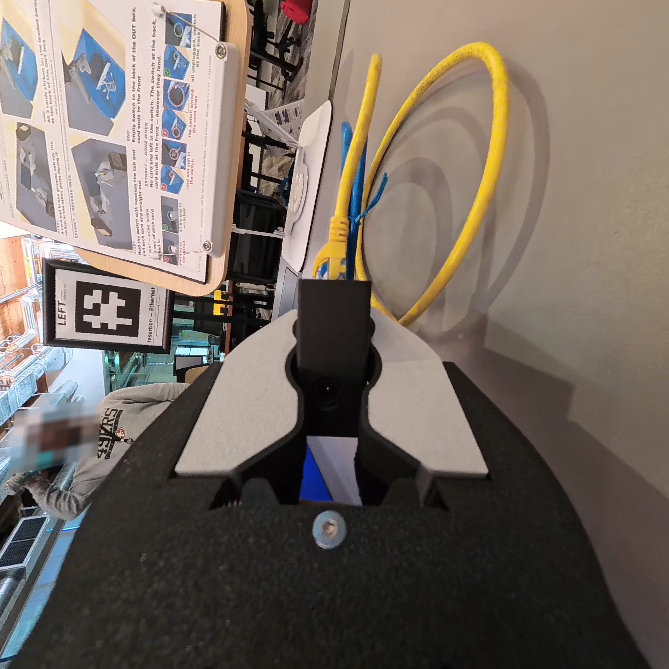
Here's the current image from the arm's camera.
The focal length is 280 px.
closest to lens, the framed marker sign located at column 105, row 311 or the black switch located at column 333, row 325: The black switch
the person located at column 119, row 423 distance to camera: 1562 millimetres
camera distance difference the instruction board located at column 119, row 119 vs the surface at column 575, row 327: 225 millimetres
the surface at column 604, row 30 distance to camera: 102 millimetres
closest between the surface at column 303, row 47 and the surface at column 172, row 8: The surface at column 172, row 8
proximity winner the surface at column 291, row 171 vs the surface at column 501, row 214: The surface at column 501, row 214
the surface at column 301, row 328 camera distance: 90 millimetres
